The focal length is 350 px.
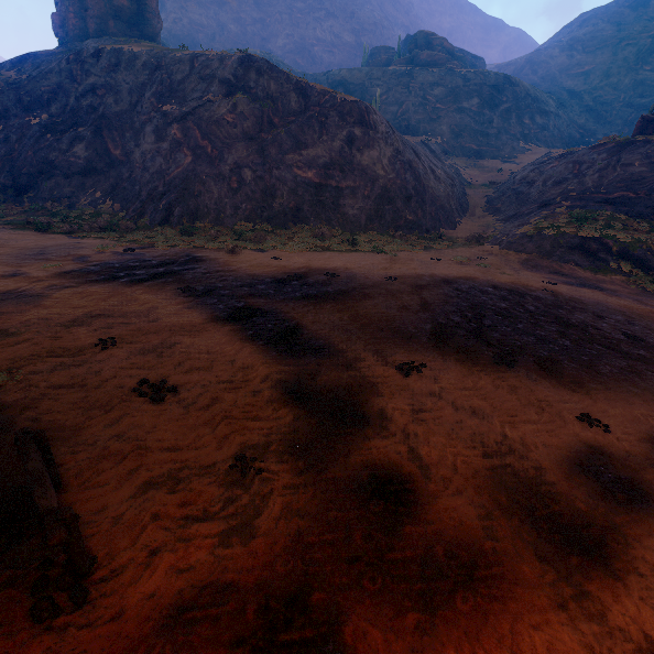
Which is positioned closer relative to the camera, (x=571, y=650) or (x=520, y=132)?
(x=571, y=650)

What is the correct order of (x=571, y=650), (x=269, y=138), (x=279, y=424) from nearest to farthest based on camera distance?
1. (x=571, y=650)
2. (x=279, y=424)
3. (x=269, y=138)

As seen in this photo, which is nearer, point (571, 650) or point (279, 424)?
point (571, 650)

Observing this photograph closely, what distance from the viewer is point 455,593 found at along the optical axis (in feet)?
12.6

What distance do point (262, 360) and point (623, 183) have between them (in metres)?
27.7

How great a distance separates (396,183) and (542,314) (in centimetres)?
1811

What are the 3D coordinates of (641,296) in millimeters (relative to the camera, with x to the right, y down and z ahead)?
(13563, -1307, 14878)

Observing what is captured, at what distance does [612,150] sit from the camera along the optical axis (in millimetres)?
25475

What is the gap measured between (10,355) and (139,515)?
19.5 feet

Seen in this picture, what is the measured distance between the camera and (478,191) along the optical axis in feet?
120

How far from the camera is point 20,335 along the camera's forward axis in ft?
28.8

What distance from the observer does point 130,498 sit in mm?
4749

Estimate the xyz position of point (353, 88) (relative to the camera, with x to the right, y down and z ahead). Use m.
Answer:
(4.36, -38.30, 56.03)

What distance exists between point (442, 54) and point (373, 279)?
59523 millimetres

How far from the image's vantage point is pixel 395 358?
863cm

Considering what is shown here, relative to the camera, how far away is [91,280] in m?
12.9

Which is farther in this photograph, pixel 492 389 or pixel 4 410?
pixel 492 389

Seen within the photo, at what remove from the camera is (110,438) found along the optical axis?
5699mm

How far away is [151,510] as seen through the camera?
4566 millimetres

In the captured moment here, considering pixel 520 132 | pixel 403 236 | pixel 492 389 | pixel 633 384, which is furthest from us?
pixel 520 132

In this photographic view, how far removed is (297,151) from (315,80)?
154ft

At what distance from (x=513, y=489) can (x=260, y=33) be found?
94.8m

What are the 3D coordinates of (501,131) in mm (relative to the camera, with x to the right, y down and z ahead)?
(25221, -28225, 49965)
